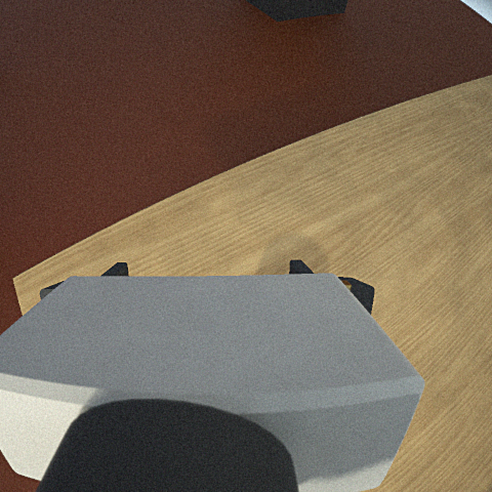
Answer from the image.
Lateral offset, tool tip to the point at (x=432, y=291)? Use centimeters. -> From here, 25.1 centimeters right.
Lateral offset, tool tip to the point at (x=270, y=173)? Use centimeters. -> From here, 6.1 centimeters right.
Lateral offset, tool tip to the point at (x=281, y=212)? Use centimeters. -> From here, 7.1 centimeters right.
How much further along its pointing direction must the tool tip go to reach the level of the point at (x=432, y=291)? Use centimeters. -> 15.5 centimeters forward.
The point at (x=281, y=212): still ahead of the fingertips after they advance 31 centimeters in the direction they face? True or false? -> false
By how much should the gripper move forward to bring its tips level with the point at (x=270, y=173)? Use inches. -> About 9.7 inches, forward only.
